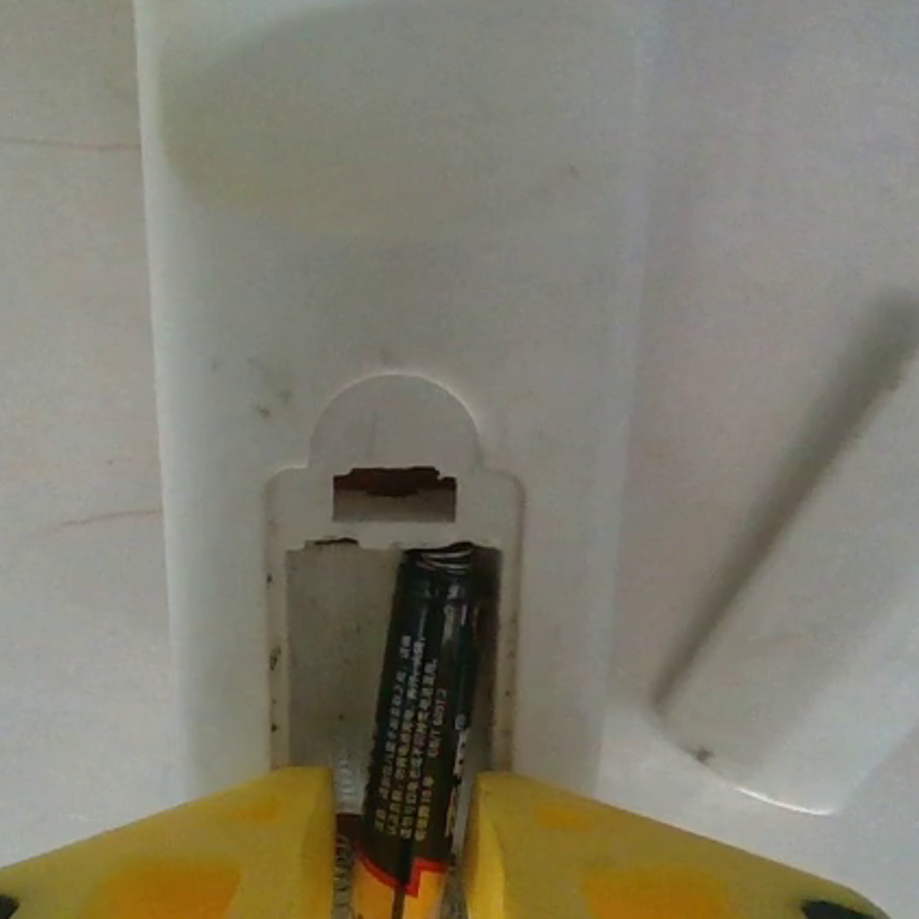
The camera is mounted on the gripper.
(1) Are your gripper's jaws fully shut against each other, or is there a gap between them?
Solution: There is a gap between my jaws, so they are at least partly open.
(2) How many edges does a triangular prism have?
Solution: Nine edges
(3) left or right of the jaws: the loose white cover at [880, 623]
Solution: right
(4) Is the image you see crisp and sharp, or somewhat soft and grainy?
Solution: The image is somewhat soft and grainy.
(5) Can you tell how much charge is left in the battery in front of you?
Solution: No, I can't tell how much charge the battery has left from a photo.
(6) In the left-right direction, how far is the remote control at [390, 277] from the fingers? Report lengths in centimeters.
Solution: left 0.2
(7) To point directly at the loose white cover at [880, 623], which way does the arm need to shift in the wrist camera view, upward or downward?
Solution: up
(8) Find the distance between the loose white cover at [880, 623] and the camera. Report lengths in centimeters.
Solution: 9.5
